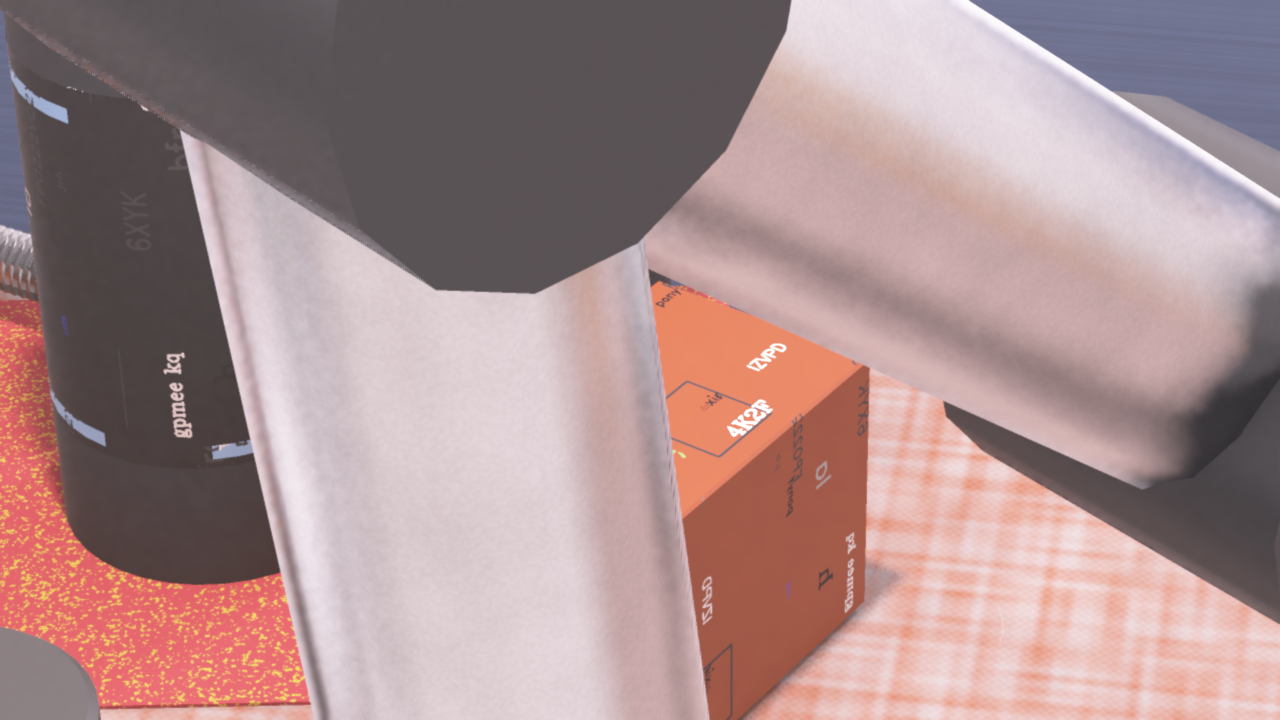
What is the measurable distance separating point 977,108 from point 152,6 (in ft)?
0.502

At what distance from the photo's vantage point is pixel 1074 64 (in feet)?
4.692

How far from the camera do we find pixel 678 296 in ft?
3.275

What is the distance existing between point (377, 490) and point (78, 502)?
0.531 m

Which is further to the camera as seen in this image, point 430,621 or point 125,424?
point 125,424

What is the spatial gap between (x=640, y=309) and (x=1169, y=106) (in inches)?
9.27

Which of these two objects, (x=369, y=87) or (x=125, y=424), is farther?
(x=125, y=424)

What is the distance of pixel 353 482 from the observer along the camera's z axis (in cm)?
52.0

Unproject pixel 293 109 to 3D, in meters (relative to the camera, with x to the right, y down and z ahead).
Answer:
(-0.042, -0.030, 0.449)

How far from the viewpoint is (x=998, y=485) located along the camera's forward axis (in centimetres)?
106.5

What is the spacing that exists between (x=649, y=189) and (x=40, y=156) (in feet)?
1.668

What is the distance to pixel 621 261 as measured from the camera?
51.7cm

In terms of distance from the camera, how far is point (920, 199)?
562 millimetres

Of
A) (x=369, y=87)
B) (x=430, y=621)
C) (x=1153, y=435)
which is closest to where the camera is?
(x=369, y=87)

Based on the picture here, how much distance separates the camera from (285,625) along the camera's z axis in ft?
3.324

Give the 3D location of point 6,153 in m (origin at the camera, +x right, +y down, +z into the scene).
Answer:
(-0.264, -0.086, 1.546)

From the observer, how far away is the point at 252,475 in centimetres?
101.2

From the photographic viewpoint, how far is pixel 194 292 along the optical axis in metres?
0.976

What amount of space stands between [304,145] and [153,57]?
0.032 m

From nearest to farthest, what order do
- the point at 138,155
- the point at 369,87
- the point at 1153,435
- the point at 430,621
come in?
the point at 369,87
the point at 430,621
the point at 1153,435
the point at 138,155

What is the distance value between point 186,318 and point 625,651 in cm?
45.1

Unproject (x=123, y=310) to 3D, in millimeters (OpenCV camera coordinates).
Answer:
(-137, -13, 982)
